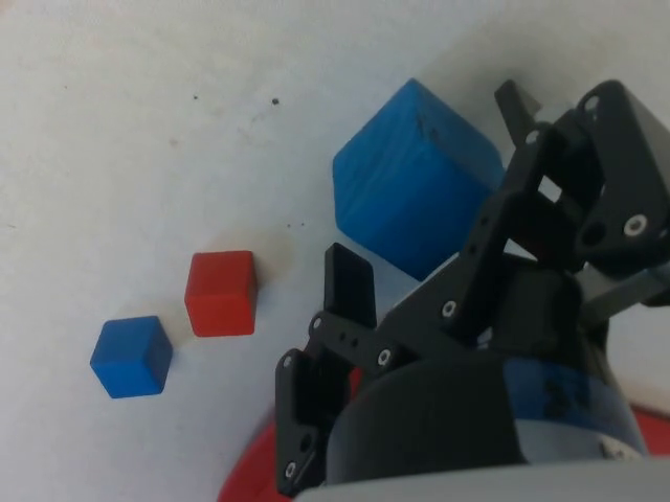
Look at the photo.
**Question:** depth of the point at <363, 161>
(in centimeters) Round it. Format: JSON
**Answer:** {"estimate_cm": 24}

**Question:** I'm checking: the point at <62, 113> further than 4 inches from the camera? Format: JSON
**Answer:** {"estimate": true}

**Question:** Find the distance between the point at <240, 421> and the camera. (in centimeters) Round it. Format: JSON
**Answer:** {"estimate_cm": 40}

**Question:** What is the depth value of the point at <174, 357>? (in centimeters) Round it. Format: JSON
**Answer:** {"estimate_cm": 36}

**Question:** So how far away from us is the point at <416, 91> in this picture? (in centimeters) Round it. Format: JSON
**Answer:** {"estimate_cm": 24}

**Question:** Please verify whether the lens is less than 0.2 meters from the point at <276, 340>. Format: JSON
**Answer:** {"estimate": false}

